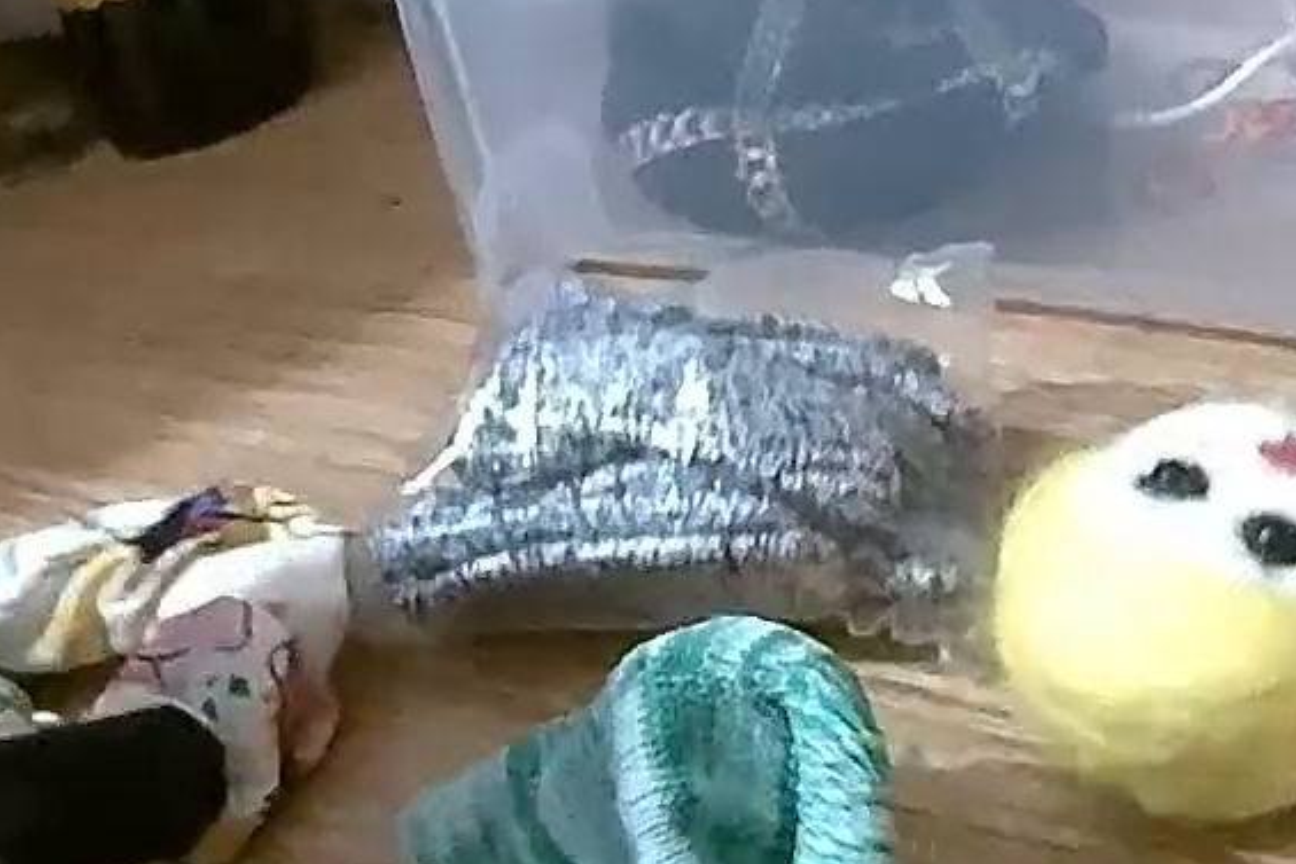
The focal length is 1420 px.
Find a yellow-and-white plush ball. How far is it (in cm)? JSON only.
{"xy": [1207, 590], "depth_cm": 13.2}
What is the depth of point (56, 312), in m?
0.301
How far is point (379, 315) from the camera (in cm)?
26.9
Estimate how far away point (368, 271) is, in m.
0.285
